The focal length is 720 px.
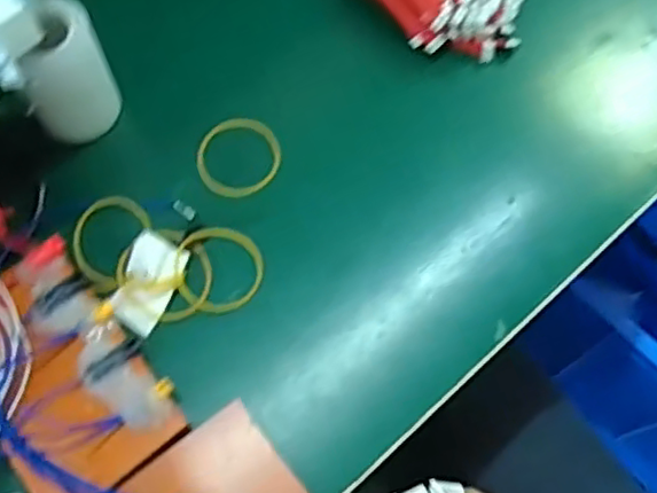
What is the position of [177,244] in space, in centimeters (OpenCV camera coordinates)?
(-7.7, -0.1, 36.3)

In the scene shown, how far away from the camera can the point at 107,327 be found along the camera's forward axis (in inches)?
13.32

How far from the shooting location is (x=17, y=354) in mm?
314

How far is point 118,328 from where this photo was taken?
13.50 inches

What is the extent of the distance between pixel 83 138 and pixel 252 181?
3.83 inches

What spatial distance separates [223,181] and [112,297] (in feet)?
0.278

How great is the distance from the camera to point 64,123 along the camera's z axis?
0.381 metres

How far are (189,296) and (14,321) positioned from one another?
0.080 m

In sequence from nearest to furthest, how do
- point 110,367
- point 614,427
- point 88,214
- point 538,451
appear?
point 110,367 < point 88,214 < point 538,451 < point 614,427

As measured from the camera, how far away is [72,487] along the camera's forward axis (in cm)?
28.2

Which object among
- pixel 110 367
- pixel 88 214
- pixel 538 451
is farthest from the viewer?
pixel 538 451

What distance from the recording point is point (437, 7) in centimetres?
40.0

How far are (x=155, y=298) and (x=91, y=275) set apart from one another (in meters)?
0.040

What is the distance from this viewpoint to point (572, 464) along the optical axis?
1.751ft

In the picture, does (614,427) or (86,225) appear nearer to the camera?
(86,225)

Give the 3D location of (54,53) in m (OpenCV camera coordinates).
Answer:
(-0.133, -0.094, 0.348)

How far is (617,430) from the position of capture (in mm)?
814

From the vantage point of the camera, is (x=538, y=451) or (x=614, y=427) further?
(x=614, y=427)

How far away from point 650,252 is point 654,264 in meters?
0.013

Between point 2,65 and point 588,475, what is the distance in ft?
1.539

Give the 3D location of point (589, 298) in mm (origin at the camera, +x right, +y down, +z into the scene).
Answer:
(240, 48, 667)

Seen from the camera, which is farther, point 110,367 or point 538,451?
point 538,451

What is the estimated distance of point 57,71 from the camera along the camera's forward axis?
1.165 feet
